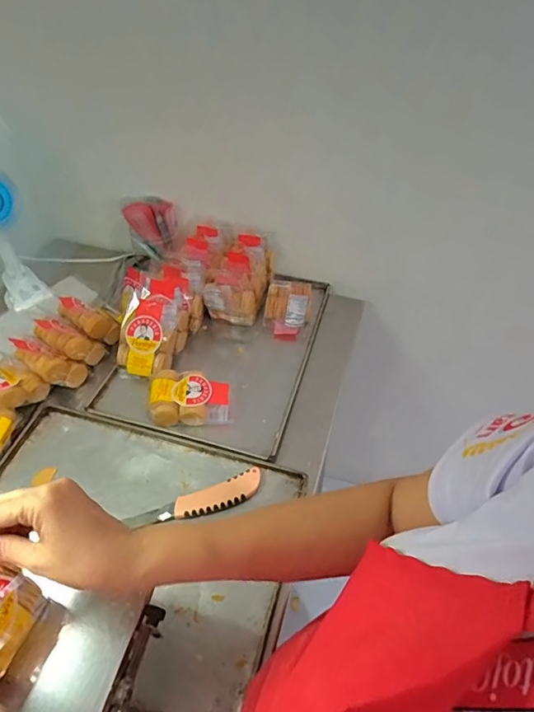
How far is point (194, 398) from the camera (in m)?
0.709
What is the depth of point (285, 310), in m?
0.853
